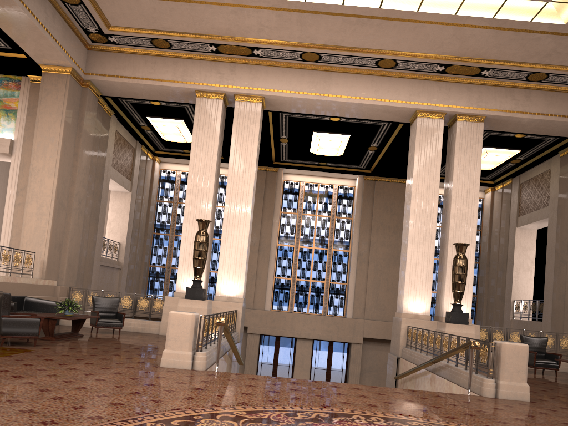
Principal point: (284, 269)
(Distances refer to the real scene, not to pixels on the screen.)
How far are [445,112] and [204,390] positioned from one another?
33.6 feet

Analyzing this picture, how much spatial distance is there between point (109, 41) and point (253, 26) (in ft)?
12.7

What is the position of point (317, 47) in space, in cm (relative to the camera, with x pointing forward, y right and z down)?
(1178, 80, -533)

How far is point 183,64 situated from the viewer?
1263cm

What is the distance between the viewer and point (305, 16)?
10.6m

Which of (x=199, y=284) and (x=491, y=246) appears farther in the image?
(x=491, y=246)

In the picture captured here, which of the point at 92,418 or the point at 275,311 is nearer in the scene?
the point at 92,418

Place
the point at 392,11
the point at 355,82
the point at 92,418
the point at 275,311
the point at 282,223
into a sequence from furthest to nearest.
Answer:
1. the point at 282,223
2. the point at 275,311
3. the point at 355,82
4. the point at 392,11
5. the point at 92,418

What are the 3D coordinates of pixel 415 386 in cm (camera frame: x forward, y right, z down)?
(1045, 281, 251)

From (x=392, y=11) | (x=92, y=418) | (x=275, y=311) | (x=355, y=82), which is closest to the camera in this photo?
(x=92, y=418)

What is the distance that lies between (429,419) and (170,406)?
2.70 meters

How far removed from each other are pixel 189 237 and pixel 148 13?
522 cm

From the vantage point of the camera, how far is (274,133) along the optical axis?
626 inches

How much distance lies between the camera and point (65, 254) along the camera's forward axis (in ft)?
40.9

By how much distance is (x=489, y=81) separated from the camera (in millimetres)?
12545

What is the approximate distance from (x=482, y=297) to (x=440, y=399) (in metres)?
14.0

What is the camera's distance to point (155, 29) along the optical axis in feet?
38.5

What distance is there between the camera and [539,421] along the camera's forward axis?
563 cm

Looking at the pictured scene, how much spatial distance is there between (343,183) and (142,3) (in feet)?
36.3

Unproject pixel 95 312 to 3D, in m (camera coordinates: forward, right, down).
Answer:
(10.93, -4.21, 0.96)

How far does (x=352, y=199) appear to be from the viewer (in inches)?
788

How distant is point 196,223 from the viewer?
12534mm

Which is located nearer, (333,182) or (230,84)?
(230,84)
